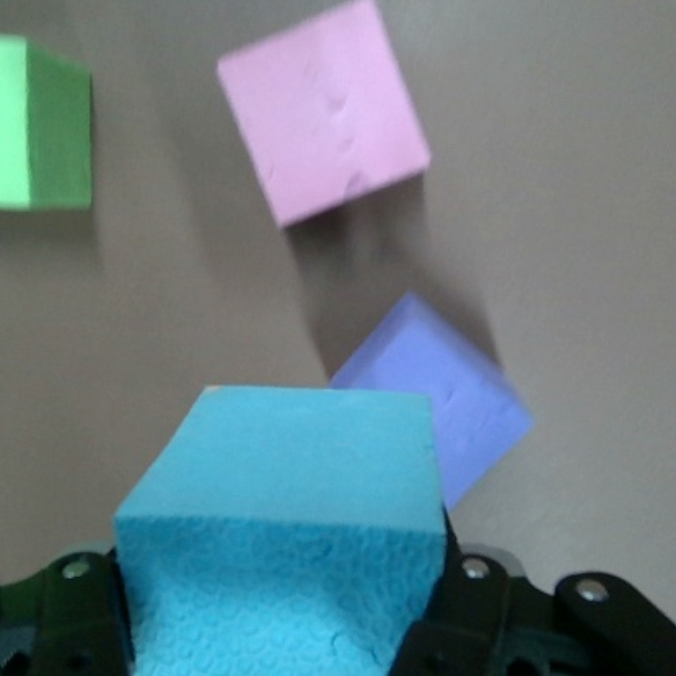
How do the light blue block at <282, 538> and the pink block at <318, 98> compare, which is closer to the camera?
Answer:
the light blue block
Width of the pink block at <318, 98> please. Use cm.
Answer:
6 cm
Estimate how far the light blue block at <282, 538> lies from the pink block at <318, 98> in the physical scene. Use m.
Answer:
0.16 m
